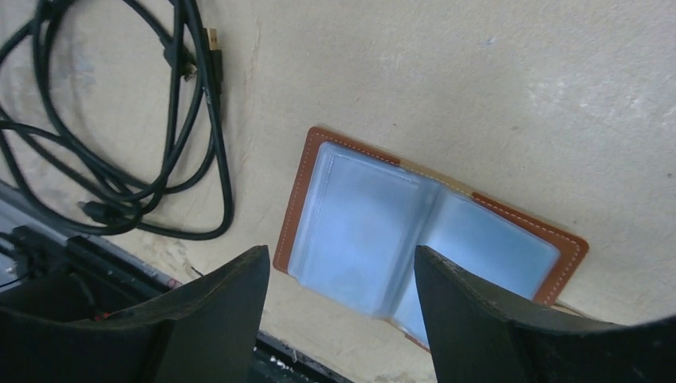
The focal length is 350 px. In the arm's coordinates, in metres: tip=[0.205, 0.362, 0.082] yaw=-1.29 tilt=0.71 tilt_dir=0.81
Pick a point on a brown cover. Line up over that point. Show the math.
Brown cover: at (571, 245)
Where the gripper would land: (379, 223)
Gap right in the image ~ 0.098 m
Gap up in the image ~ -0.003 m
Image right, in the arm's axes = (cos(yaw), sin(yaw)) = (cos(-1.29), sin(-1.29)) = (0.277, -0.961)
Image up, in the arm's axes = (-sin(yaw), cos(yaw)) = (0.961, 0.277)
Move = gap right * image right + gap up * image up = 0.098 * (0.277, -0.961) + (-0.003) * (0.961, 0.277) = (0.024, -0.095) m
New position = tip + move = (0.205, 0.362) + (0.024, -0.095) = (0.229, 0.267) m
Length of the move = sqrt(0.024**2 + (-0.095)**2) = 0.098 m
Lined up already (within 0.02 m)? 0.098 >= 0.02, so no
